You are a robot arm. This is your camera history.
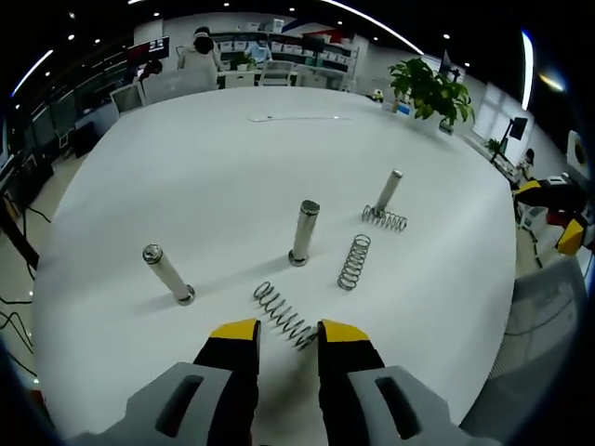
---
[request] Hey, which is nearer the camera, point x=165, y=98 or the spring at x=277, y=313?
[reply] The spring at x=277, y=313
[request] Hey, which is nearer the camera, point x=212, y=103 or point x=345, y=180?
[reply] Point x=345, y=180
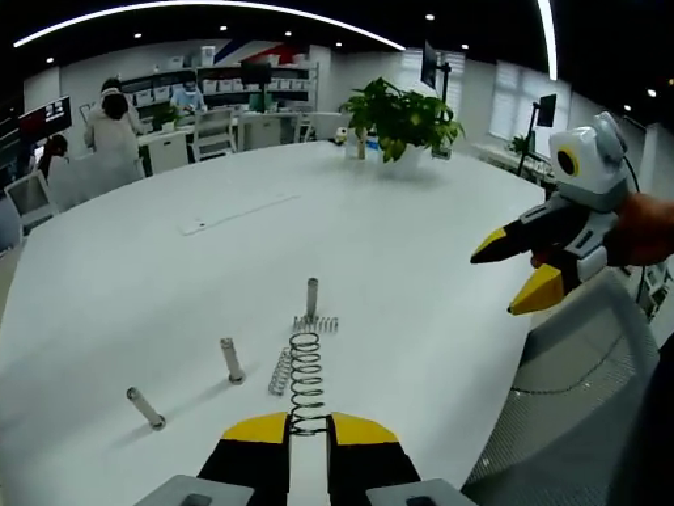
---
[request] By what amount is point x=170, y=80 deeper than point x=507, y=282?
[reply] Approximately 344.6 centimeters
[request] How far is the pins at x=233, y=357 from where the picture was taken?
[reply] Approximately 22.0 centimeters
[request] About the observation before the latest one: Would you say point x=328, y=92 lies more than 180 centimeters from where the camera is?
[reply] No
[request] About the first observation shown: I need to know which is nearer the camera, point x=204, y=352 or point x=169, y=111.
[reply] Point x=204, y=352
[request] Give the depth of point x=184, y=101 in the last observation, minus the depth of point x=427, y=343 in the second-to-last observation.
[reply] 322.1 centimeters
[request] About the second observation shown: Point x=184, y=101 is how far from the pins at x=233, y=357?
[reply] Approximately 455.6 centimeters
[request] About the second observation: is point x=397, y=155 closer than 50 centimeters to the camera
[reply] No
